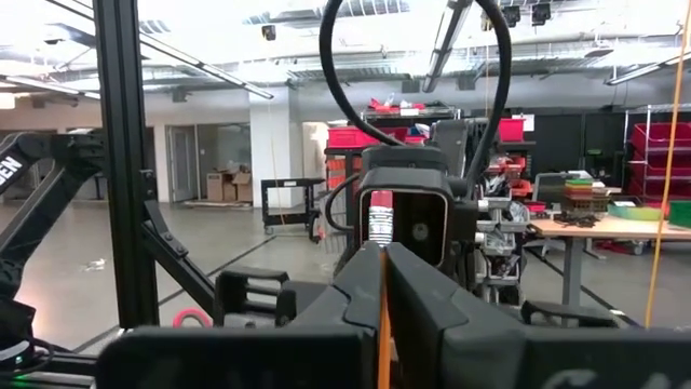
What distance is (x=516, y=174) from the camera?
5.975ft

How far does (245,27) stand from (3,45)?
2.836 meters

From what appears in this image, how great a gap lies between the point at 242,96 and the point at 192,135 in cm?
98.0

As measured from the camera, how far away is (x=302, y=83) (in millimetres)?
5163

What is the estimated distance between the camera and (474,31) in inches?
161.40

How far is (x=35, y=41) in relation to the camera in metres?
4.108

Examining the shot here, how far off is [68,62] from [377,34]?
3.910 m

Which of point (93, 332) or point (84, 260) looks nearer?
point (93, 332)

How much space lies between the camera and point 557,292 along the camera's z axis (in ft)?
8.987

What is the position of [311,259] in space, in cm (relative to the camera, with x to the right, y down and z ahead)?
(-35.8, 62.9, 349.2)

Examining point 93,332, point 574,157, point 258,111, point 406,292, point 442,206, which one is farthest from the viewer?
point 258,111

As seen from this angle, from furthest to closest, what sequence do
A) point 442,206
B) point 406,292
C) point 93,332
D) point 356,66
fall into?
point 356,66 > point 93,332 > point 442,206 > point 406,292

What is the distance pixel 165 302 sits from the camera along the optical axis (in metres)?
2.776

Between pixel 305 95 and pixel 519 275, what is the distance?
13.537 feet

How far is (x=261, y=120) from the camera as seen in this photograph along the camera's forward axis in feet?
17.176

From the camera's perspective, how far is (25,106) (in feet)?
15.908

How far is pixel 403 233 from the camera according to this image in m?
0.182

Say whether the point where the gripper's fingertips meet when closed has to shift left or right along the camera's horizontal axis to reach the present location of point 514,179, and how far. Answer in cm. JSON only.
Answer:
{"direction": "right", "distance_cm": 87.9}

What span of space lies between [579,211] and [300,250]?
2608mm

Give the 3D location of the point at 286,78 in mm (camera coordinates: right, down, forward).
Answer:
(-882, -1720, 5059)

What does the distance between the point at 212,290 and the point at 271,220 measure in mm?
4516

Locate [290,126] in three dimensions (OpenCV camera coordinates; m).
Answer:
(-0.842, -1.042, 5.214)

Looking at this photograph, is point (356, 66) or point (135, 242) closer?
point (135, 242)

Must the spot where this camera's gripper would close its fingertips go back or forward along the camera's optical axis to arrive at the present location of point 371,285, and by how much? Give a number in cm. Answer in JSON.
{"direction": "back", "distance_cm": 3.4}

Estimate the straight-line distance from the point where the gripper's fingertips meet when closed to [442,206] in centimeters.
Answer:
7.7

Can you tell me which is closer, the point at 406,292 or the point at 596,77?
the point at 406,292

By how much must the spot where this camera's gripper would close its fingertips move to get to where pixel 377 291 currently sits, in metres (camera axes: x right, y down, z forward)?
(-0.004, 0.001, -0.036)
